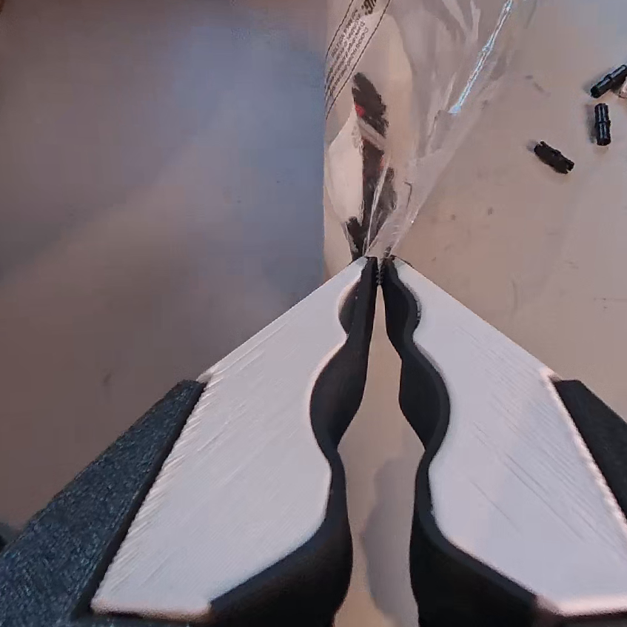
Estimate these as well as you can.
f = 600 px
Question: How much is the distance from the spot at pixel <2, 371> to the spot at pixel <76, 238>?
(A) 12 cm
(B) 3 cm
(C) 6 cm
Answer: C

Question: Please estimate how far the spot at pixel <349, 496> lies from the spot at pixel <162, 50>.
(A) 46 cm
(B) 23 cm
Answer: B

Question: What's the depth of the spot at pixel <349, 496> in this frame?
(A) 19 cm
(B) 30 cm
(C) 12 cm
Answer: A

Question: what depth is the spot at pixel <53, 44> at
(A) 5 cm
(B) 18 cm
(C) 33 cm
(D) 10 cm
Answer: C

